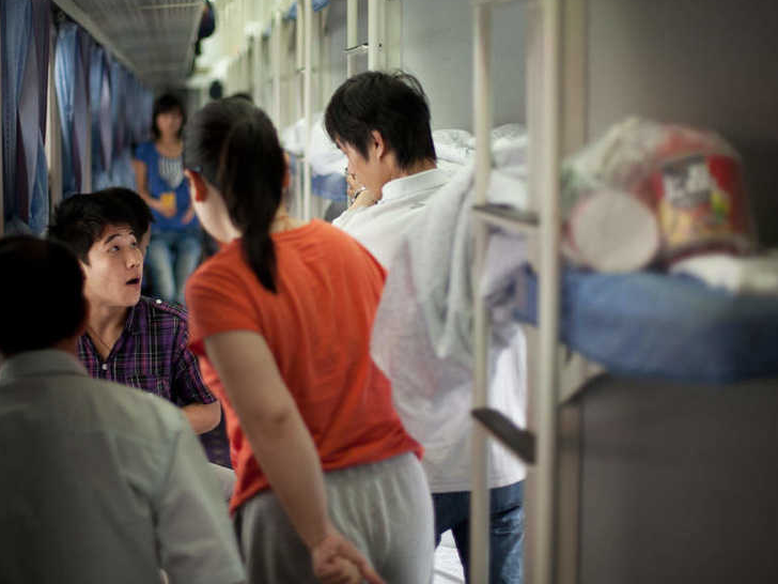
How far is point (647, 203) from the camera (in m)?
1.52
